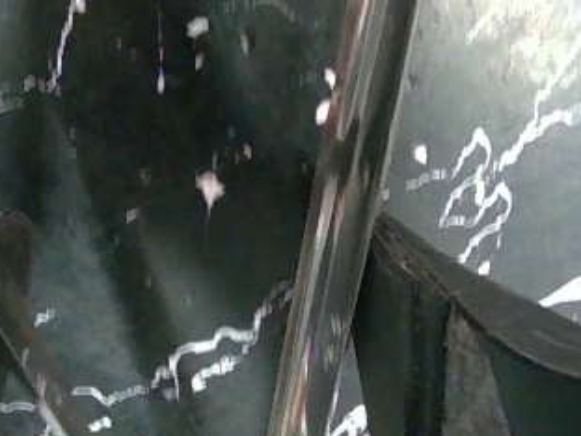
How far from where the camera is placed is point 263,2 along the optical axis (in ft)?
0.43

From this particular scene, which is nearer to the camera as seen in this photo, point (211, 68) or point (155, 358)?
point (211, 68)

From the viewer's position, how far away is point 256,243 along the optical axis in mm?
158

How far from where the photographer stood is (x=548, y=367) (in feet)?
0.23

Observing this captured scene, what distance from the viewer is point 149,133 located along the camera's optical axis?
145 mm

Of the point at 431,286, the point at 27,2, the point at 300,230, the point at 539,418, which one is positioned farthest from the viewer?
the point at 300,230

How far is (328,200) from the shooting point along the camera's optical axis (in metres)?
0.15

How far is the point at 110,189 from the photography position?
151 millimetres

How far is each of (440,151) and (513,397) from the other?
0.08 m

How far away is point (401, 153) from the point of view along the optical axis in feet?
0.49

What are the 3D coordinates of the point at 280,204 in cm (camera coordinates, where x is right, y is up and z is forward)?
(-0.2, 0.3, 15.3)

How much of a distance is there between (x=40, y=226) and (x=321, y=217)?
0.06 m

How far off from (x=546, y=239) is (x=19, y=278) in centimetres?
10.9

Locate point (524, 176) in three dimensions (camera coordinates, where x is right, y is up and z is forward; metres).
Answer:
(0.047, 0.009, 0.151)

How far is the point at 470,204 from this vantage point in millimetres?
154

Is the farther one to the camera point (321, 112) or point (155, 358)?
point (155, 358)

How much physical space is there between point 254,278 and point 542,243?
61mm

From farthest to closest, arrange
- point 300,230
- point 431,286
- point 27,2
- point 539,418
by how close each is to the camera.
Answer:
1. point 300,230
2. point 27,2
3. point 431,286
4. point 539,418

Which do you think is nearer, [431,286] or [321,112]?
[431,286]

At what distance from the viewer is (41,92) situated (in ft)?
0.46

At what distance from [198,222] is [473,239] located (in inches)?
2.28

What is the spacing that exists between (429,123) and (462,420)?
0.07 meters

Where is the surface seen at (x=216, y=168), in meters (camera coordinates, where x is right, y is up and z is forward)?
(-0.015, 0.010, 0.149)
